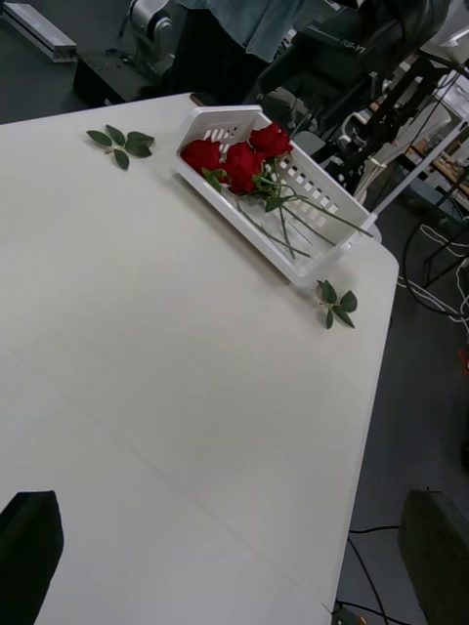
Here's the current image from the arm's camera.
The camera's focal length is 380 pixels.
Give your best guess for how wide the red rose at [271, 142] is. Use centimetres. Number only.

7.0

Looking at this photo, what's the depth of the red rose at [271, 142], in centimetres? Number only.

76.6

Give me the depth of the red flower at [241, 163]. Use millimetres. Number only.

768

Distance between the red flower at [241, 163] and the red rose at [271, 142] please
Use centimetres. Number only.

7.3

